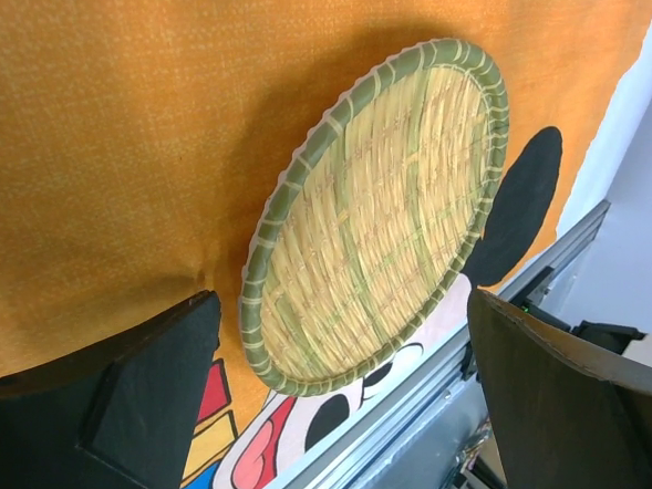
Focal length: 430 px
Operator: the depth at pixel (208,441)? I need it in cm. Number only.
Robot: 20.9
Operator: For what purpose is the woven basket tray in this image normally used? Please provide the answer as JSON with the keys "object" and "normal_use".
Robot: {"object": "woven basket tray", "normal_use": "holding or serving food or other small items"}
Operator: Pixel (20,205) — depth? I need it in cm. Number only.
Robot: 10.5
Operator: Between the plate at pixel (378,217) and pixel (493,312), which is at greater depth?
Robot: plate at pixel (378,217)
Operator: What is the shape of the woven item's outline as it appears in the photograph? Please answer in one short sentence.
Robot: The woven item's outline appears oval.
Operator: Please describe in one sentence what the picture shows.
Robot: The picture shows a shallow woven tray with a green rim lying on an orange surface printed with cartoon artwork, with two dark gripper fingers at the lower edge of the view.
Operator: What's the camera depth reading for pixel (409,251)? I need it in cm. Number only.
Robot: 24.5
